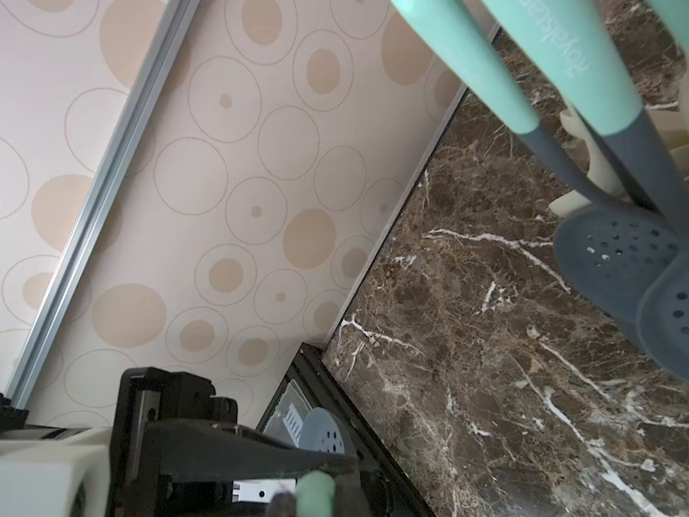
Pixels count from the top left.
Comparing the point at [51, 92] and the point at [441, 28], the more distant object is the point at [51, 92].
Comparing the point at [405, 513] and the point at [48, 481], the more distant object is the point at [405, 513].
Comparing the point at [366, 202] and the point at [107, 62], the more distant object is the point at [366, 202].
